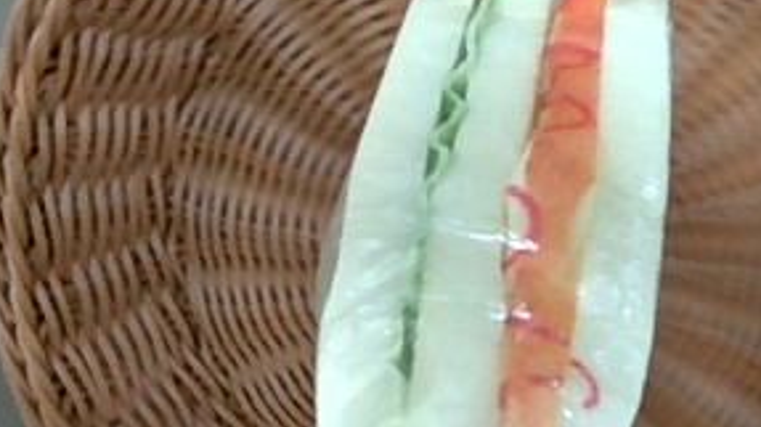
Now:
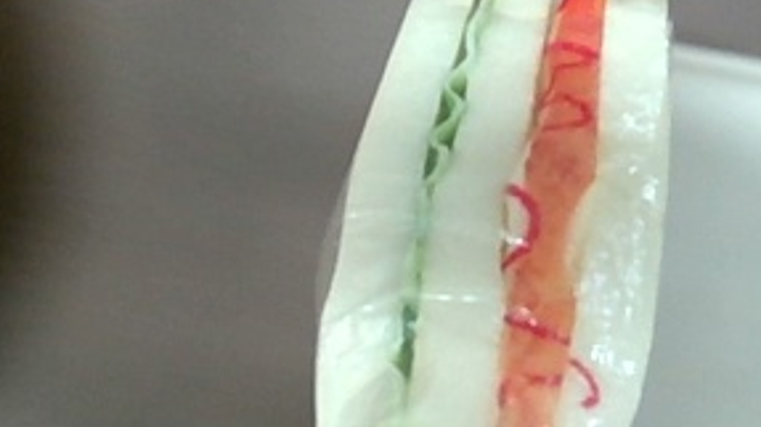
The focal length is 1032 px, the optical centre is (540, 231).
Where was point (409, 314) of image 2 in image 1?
moved
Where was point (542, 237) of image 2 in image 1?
moved
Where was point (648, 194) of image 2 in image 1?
moved
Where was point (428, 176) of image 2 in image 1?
moved
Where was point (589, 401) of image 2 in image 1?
moved
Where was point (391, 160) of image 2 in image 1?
moved
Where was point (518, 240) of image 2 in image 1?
moved
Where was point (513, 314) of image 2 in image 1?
moved
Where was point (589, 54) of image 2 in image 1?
moved
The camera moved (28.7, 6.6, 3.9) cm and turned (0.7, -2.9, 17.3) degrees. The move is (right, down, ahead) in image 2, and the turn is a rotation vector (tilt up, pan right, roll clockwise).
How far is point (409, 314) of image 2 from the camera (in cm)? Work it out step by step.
In image 1: it moved, so can't triangulate
Depth by eye: about 14.4 cm
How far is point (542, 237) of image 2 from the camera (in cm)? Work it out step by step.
In image 1: it moved, so can't triangulate
Depth by eye: about 14.8 cm
